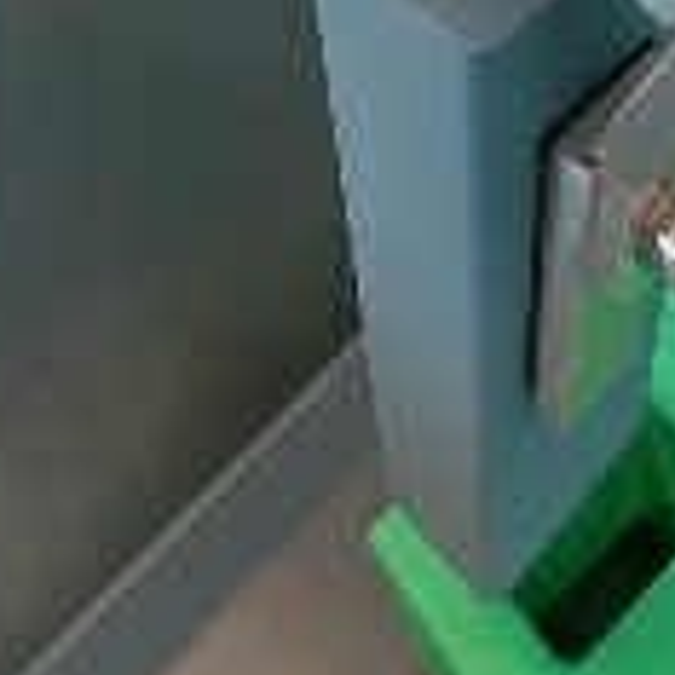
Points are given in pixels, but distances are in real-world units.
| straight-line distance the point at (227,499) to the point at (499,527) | 6 in. |
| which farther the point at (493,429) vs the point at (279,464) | The point at (279,464). |
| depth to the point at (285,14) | 11 in. |
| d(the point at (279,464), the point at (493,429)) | 7 in. |
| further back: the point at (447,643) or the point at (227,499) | The point at (227,499). |
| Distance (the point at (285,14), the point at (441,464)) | 6 in. |
